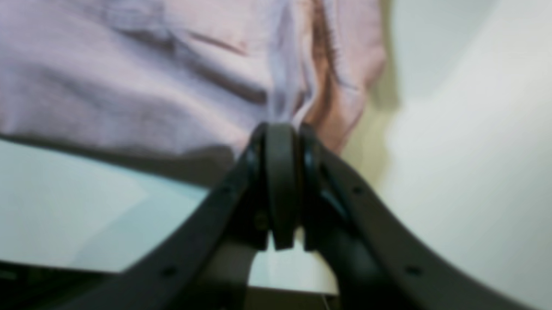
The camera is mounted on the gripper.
Q: From the viewpoint of this shot, is the spot at (34, 94) under 4 inches away? (Y/N)
A: N
Q: From the viewpoint of this shot, is the spot at (364, 217) under 6.7 inches away? (Y/N)
A: Y
Q: From the viewpoint of this shot, is the spot at (469, 141) under 10 inches away? (Y/N)
A: Y
Q: From the viewpoint of this shot, is the spot at (437, 114) under 9.1 inches away? (Y/N)
A: Y
Q: From the viewpoint of this shot, is the spot at (425, 221) under 4 inches away? (Y/N)
A: N
Q: From the viewpoint of this shot, is the spot at (261, 65) under 8 inches away? (Y/N)
A: Y
Q: Is the camera more than 1 inch away from the spot at (165, 261)? (Y/N)
A: Y
Q: How far is it from the spot at (34, 94) over to the spot at (364, 217), in inches? A rough figure will do.
A: 6 inches
